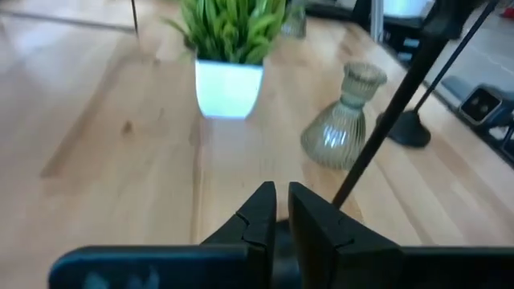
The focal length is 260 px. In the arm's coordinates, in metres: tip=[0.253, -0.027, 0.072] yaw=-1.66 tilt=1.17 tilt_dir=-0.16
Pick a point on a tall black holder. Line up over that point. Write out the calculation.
Tall black holder: pixel (450, 13)
Spot straight below the gripper: (251, 275)
Offset right in the picture ≈ 0.031 m
Offset up in the picture ≈ 0.011 m
Picture right, in the arm's axes = (cos(yaw), sin(yaw)) = (cos(-1.66), sin(-1.66)) = (-0.089, -0.996)
Picture up, in the arm's axes = (-sin(yaw), cos(yaw)) = (0.996, -0.089)
Move = offset right × picture right + offset up × picture up = 0.031 × (-0.089, -0.996) + 0.011 × (0.996, -0.089) = (0.008, -0.032) m
Goal = tip + move = (0.253, -0.027) + (0.008, -0.032) = (0.261, -0.059) m
Distance to move = √(0.008² + (-0.032)²) = 0.033 m
Lined up already (within 0.02 m)? 0.033 ≥ 0.02, so no
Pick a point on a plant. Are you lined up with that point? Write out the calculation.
Plant: pixel (234, 26)
Spot straight below the gripper: (251, 275)
Offset right in the picture ≈ -0.033 m
Offset up in the picture ≈ 0.156 m
Picture right, in the arm's axes = (cos(yaw), sin(yaw)) = (cos(-1.66), sin(-1.66)) = (-0.089, -0.996)
Picture up, in the arm's axes = (-sin(yaw), cos(yaw)) = (0.996, -0.089)
Move = offset right × picture right + offset up × picture up = -0.033 × (-0.089, -0.996) + 0.156 × (0.996, -0.089) = (0.158, 0.019) m
Goal = tip + move = (0.253, -0.027) + (0.158, 0.019) = (0.411, -0.008) m
Distance to move = √(0.158² + 0.019²) = 0.159 m
Lined up (within 0.02 m)? 0.159 ≥ 0.02, so no
